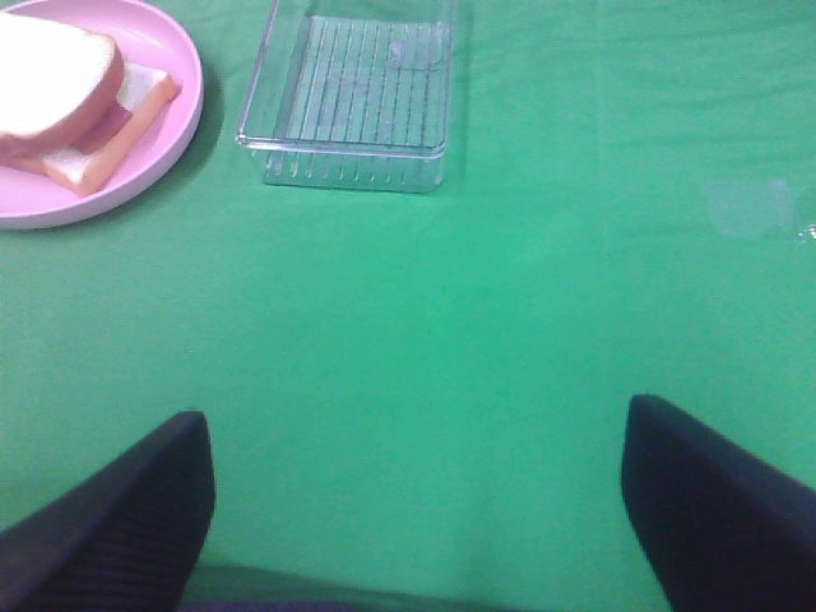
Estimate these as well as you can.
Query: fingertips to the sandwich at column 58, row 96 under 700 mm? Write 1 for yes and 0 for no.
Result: 1
